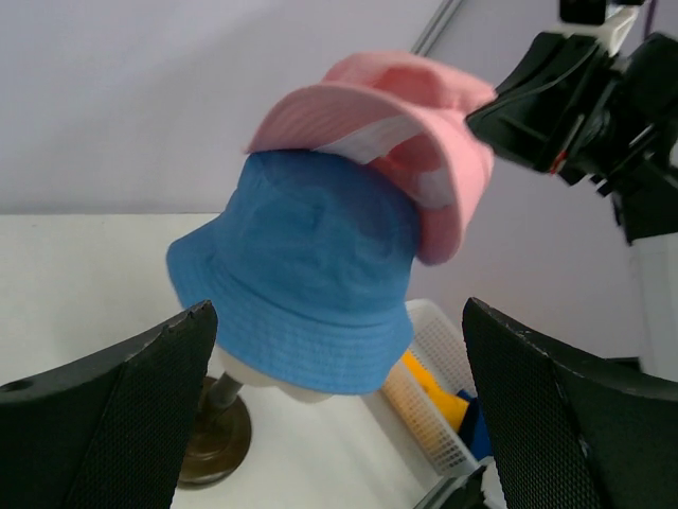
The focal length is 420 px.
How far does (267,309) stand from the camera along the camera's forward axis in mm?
322

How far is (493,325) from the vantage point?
11.9 centimetres

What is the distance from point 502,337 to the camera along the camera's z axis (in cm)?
11.1

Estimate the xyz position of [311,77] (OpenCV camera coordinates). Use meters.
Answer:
(-0.060, -0.354, 0.811)

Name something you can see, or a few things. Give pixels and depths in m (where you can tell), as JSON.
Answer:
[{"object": "light blue hat", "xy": [308, 276], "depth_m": 0.309}, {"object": "yellow-orange hat", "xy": [434, 387]}, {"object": "white mesh basket", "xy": [418, 425]}, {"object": "pink hat", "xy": [392, 118]}]

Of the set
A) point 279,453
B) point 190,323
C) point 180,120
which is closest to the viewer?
point 190,323

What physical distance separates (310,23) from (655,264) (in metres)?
0.631

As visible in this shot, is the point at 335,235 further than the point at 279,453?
No

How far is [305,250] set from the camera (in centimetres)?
30.4

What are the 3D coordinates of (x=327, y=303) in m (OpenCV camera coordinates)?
(-0.011, 0.035, 0.317)

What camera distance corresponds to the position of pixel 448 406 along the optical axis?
826 mm

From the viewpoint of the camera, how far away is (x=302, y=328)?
321 millimetres

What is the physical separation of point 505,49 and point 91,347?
896mm

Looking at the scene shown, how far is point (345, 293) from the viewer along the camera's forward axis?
315 mm

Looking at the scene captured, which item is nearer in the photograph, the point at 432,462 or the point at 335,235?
the point at 335,235

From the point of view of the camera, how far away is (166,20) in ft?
1.861

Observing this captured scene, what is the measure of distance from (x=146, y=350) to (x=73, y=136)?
2.163 ft

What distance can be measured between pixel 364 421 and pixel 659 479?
0.739 metres
